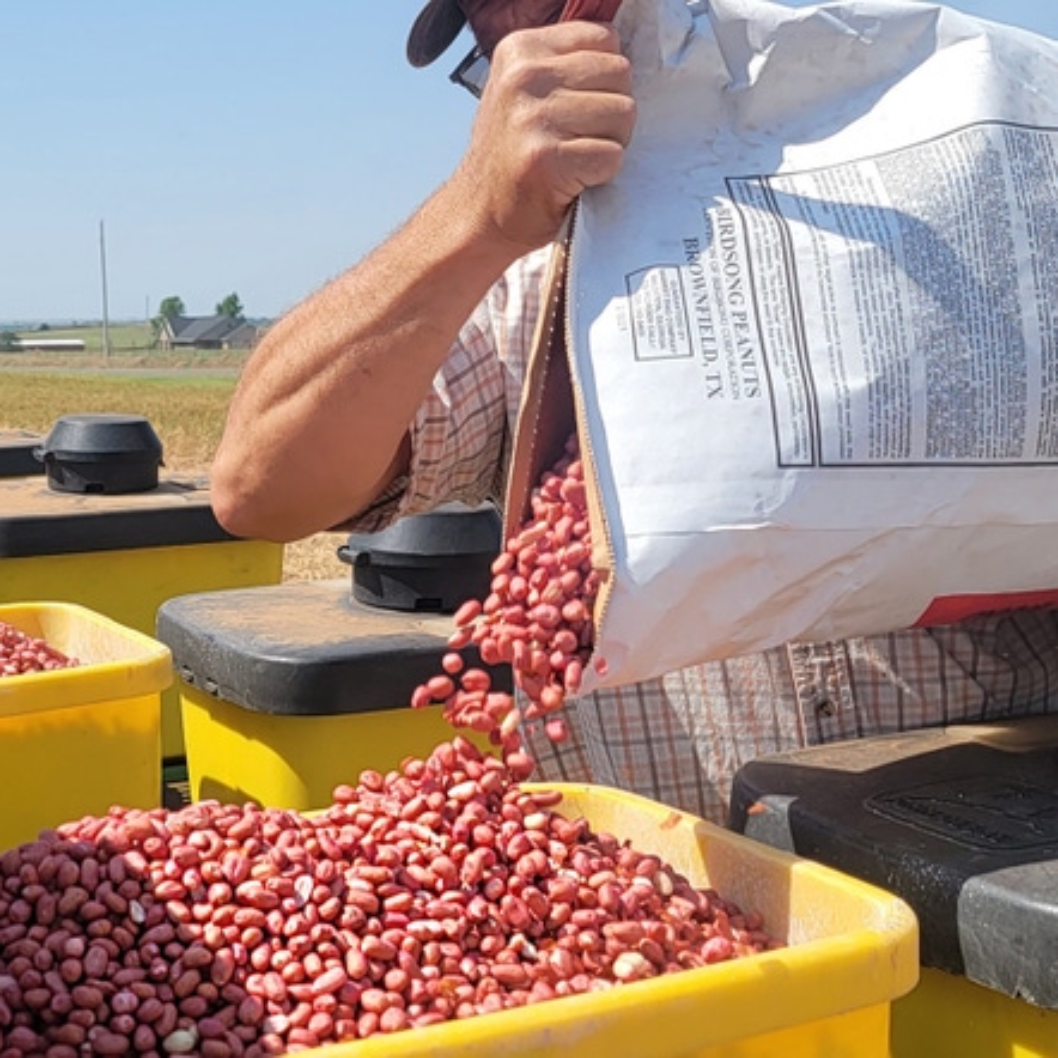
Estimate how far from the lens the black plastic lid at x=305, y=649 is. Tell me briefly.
Maybe 2.59 m.
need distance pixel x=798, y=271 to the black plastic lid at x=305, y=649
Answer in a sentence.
It's about 0.99 m.
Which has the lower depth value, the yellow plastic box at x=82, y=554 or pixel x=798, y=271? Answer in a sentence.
It looks like pixel x=798, y=271 is nearer.
